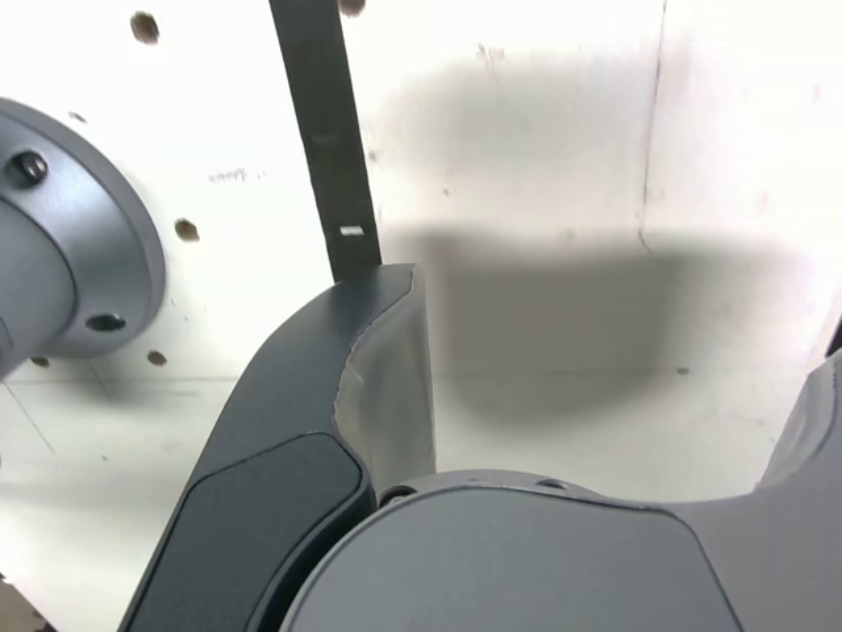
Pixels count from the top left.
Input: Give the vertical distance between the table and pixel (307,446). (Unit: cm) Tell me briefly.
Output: It's 12.0 centimetres up.
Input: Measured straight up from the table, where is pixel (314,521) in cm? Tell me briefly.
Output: It's 13.2 centimetres up.
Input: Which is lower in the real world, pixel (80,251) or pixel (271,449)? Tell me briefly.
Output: It's pixel (80,251).
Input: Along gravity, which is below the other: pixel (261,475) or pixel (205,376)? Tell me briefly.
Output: It's pixel (205,376).
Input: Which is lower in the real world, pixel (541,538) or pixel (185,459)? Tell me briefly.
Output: It's pixel (185,459).
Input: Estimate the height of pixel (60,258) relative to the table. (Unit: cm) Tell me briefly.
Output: It's 2.3 centimetres up.
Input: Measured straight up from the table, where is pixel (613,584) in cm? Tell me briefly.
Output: Its height is 14.0 centimetres.
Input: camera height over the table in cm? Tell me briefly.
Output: The camera is at 16.9 centimetres.
